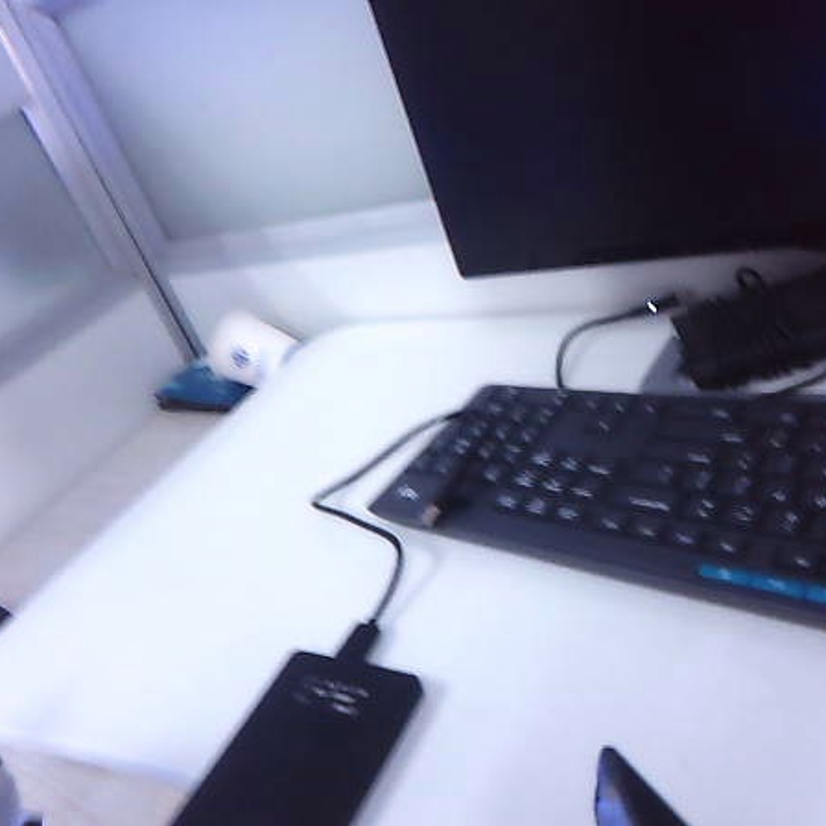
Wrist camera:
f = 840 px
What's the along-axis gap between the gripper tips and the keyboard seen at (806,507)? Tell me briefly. Close to 255 millimeters.
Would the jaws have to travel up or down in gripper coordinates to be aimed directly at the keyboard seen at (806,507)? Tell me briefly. Move down.
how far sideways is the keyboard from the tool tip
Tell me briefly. Best guess: 196 millimeters to the right.
